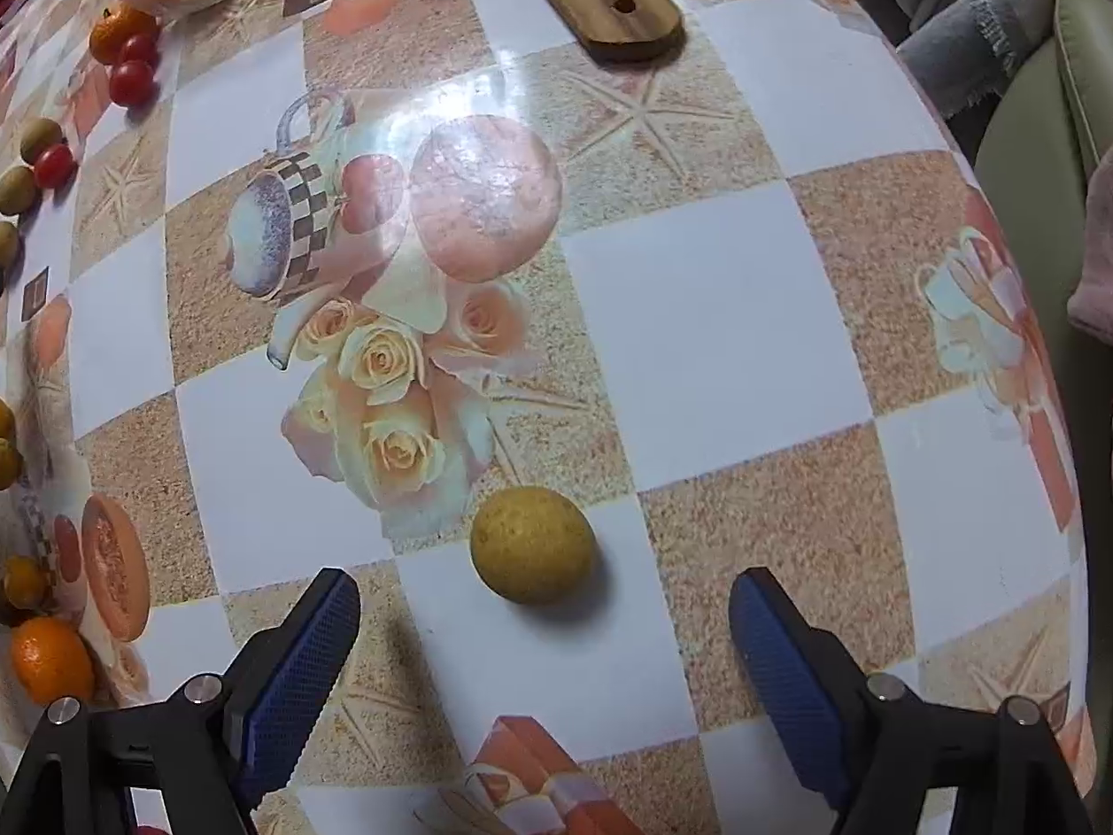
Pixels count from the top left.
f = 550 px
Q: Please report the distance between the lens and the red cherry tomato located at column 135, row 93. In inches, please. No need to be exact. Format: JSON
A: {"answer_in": 6}
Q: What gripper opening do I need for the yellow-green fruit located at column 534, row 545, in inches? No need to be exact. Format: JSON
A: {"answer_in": 1}
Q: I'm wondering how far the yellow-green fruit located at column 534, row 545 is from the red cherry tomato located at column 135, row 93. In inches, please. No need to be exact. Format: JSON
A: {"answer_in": 9}
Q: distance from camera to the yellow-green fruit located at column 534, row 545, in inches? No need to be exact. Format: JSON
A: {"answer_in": 4}
